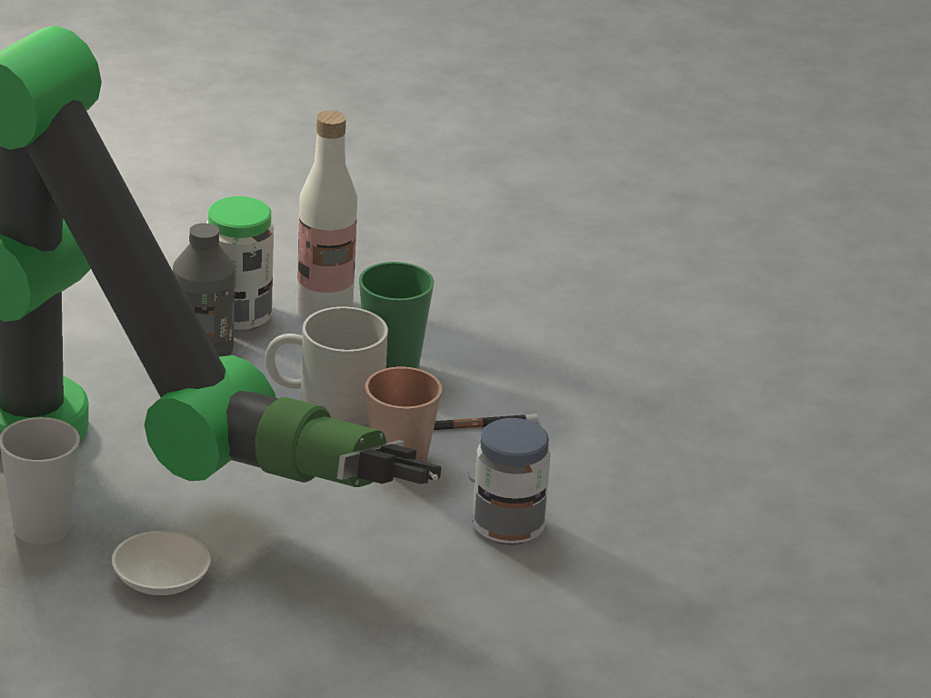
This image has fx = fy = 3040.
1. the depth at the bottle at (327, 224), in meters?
3.14
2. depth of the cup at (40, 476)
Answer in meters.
2.79
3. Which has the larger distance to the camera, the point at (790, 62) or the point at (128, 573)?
point at (790, 62)
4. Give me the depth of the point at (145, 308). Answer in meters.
2.79
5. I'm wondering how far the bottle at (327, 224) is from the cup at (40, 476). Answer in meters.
0.49
